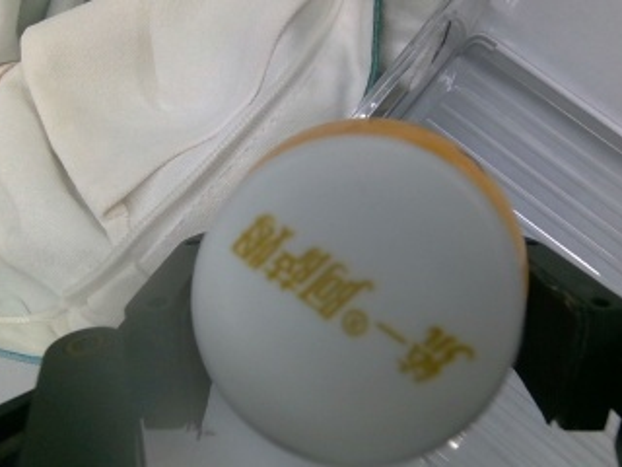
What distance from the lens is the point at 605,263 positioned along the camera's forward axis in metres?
0.19

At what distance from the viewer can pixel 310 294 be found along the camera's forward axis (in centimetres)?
6.7

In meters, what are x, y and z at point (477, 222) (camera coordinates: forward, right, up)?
(0.066, 0.026, 0.002)

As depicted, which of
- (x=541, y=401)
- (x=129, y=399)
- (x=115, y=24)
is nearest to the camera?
(x=129, y=399)

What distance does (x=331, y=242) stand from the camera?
6.7 cm

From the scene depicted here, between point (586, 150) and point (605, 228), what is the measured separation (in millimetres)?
37

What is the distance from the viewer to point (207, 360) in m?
0.07

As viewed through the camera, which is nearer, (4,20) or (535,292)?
(535,292)

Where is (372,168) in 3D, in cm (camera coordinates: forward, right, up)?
(6.8, 1.0, 1.0)

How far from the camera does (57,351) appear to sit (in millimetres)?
65

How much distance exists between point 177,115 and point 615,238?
20.0cm

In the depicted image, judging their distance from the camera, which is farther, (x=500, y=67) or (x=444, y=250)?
(x=500, y=67)

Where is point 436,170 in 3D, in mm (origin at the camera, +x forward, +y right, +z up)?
(67, 20, 10)

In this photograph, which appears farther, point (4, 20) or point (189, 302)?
point (4, 20)

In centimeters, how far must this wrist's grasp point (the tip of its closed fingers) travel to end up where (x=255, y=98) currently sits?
6.7

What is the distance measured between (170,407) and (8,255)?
0.404ft

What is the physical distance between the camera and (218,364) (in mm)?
71

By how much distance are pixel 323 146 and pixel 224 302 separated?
0.03 metres

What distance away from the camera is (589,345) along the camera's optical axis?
0.07m

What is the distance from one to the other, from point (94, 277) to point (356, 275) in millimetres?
104

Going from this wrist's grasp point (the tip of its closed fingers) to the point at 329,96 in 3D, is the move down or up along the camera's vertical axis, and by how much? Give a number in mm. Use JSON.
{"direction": "up", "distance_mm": 54}

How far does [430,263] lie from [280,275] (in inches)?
0.93

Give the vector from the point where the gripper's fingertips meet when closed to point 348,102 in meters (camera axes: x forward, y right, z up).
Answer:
(0.035, 0.003, 0.052)

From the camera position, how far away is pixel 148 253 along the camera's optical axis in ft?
0.45

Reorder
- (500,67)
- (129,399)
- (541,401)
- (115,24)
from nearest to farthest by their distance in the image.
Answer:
(129,399)
(541,401)
(115,24)
(500,67)

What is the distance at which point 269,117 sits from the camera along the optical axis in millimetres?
142

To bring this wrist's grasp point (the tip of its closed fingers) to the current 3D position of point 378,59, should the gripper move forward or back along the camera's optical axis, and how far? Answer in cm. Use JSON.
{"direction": "forward", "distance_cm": 3.6}
